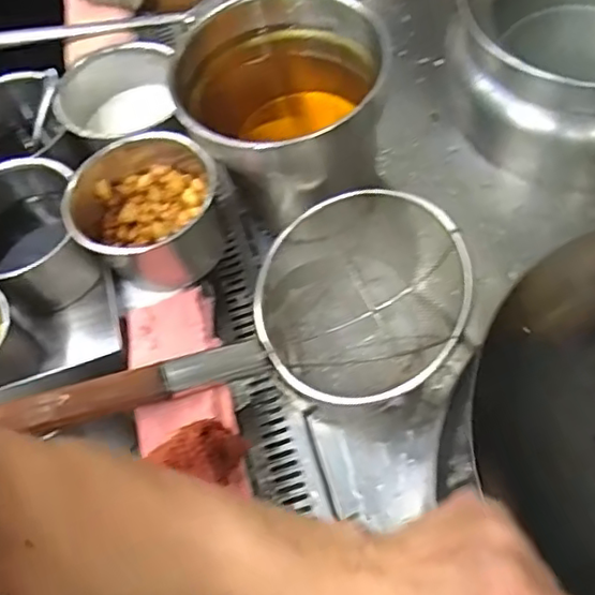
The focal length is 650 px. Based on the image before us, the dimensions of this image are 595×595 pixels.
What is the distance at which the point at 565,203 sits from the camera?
0.864 metres

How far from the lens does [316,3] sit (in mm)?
692

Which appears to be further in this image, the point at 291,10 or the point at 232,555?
the point at 291,10

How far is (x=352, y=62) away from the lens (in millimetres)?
720

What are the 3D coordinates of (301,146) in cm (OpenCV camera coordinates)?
(0.5, -15.1, 64.0)

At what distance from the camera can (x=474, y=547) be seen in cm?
31.4

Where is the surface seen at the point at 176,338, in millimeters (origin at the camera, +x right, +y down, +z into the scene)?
(-125, 42, 688)

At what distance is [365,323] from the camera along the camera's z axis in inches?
28.72

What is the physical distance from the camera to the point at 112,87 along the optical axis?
842 millimetres

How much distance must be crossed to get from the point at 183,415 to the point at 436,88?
23.66 inches

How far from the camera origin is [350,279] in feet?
2.455

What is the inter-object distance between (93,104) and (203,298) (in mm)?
316

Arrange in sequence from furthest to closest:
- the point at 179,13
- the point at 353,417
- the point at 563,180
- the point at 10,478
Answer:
the point at 179,13, the point at 563,180, the point at 353,417, the point at 10,478

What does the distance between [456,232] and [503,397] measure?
239mm

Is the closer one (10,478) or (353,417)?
(10,478)

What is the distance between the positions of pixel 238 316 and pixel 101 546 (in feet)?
1.493

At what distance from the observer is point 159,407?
0.642 m

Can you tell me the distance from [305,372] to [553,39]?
1.980 ft

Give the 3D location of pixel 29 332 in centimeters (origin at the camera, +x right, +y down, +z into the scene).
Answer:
(-30.6, 3.9, 77.2)

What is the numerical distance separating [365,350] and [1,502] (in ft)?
1.535

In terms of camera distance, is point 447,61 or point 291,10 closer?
point 291,10

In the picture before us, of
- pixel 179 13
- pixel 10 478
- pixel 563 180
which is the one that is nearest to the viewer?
pixel 10 478

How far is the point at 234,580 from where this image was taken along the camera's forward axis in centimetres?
33.6
